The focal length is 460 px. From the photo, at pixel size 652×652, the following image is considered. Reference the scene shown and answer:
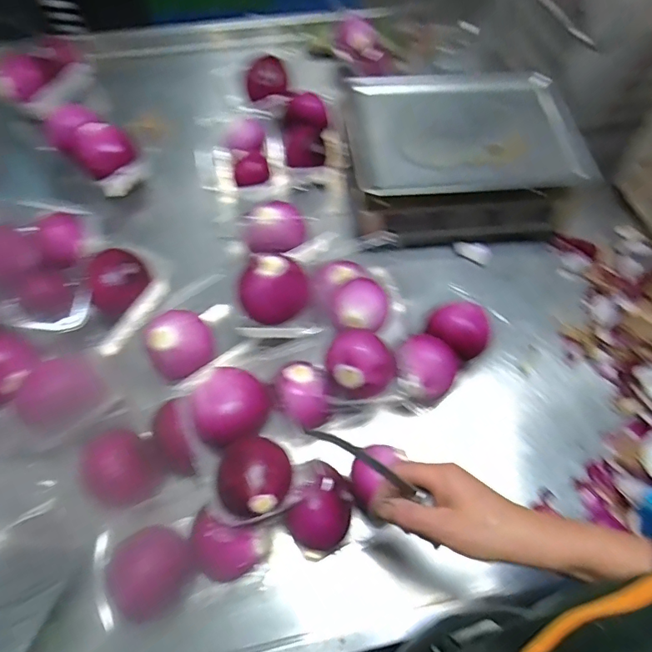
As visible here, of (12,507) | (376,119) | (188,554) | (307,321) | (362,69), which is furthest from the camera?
(362,69)

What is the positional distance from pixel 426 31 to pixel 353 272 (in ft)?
2.001

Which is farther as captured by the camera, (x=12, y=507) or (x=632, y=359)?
(x=632, y=359)

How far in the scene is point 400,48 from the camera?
981 millimetres

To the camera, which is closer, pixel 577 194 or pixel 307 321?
pixel 307 321

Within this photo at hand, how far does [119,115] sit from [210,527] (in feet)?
2.548

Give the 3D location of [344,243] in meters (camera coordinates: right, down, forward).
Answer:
(0.030, -0.130, 0.732)

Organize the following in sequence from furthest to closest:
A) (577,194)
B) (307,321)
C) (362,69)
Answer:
(362,69)
(577,194)
(307,321)

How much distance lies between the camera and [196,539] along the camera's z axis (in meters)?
0.498

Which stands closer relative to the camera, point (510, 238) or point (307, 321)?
point (307, 321)

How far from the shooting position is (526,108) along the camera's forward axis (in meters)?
0.717

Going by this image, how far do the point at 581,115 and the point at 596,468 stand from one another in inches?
24.01

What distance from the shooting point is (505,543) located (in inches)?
14.02

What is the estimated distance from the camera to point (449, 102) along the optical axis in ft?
2.341

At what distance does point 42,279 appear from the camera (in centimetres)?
58.6

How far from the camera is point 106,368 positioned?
23.08 inches

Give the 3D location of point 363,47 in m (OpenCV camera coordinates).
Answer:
(0.068, -0.509, 0.846)

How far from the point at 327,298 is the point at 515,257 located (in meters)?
0.345

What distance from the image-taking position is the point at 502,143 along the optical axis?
71.1 cm

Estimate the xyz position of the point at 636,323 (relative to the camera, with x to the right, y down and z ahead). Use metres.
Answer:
(0.435, -0.003, 0.649)

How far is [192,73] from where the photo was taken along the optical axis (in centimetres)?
88.6

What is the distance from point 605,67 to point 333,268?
0.538 meters

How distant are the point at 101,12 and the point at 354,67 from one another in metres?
1.330
